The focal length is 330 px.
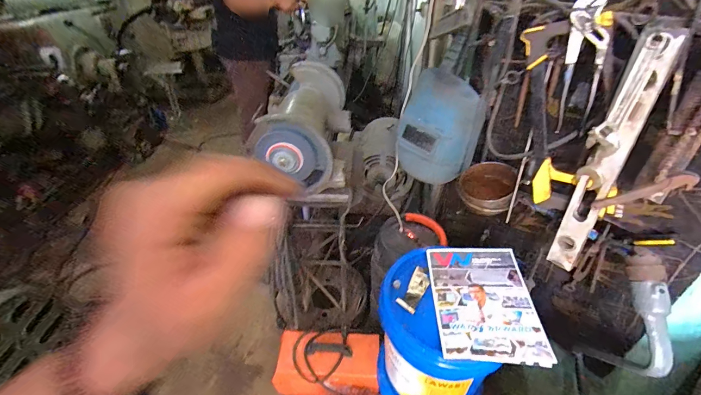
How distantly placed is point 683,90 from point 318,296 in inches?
55.35

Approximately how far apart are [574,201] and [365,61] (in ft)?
7.241

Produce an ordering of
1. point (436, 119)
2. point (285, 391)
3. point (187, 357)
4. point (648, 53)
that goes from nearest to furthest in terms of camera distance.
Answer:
1. point (648, 53)
2. point (436, 119)
3. point (285, 391)
4. point (187, 357)

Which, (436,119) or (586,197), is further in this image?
(436,119)

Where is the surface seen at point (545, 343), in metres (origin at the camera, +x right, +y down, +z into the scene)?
(0.398, 0.296, 0.663)

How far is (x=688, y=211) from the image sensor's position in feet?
2.060

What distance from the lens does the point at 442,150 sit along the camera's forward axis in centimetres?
87.4

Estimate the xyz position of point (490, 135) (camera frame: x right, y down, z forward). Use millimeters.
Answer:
(375, -165, 873)

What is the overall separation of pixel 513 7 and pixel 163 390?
182.2 centimetres

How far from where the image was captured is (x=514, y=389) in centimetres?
117.7

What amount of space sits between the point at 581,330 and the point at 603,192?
0.483 meters

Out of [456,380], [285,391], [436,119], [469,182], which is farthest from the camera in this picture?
[285,391]

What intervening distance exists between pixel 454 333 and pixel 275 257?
0.603 meters

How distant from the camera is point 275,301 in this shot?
4.639ft

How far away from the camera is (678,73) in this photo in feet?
1.775

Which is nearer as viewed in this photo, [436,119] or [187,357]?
[436,119]

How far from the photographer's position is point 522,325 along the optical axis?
2.292 feet

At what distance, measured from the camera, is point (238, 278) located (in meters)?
0.161

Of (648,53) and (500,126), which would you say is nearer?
(648,53)

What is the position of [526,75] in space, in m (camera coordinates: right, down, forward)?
(0.370, -0.255, 0.685)

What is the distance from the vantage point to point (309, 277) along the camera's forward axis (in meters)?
1.516

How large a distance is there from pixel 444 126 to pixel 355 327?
101.8 cm

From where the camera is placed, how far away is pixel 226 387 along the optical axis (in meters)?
1.431
